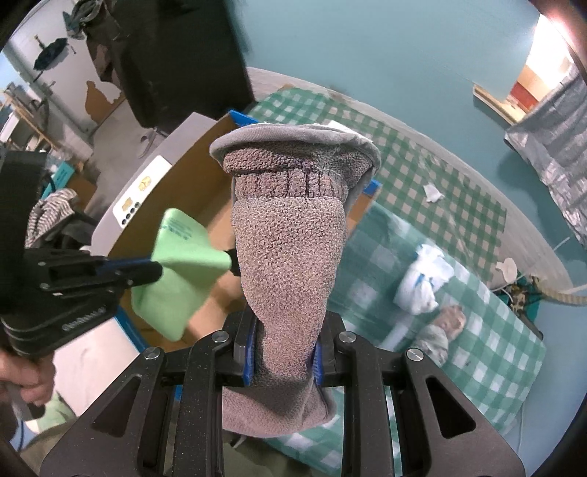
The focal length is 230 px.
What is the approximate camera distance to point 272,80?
945 millimetres

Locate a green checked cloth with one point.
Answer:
[491, 330]

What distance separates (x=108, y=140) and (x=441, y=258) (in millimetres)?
2617

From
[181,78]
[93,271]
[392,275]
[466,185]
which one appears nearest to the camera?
[93,271]

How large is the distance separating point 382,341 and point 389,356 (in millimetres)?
239

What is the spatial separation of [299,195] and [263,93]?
1.269m

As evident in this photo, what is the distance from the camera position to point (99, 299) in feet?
0.322

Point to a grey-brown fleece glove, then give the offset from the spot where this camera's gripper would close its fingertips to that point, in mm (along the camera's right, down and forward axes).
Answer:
[290, 242], offset (1, -35, -51)

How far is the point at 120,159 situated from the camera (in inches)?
57.66

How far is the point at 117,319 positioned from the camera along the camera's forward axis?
0.198 metres

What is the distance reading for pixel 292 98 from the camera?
867 mm

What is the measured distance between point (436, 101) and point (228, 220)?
75.3 cm

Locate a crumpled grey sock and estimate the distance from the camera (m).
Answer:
(444, 330), 0.220 m

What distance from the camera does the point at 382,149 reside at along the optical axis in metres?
0.722

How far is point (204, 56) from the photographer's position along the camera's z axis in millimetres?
710

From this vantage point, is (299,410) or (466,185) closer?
(299,410)

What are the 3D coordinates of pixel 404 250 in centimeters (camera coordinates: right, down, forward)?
(17.7, 1.9, 29.8)

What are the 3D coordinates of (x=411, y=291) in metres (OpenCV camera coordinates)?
(0.162, 0.069, 0.250)

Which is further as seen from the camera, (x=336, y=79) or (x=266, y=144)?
(x=336, y=79)

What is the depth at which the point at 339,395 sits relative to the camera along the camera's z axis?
0.236 m
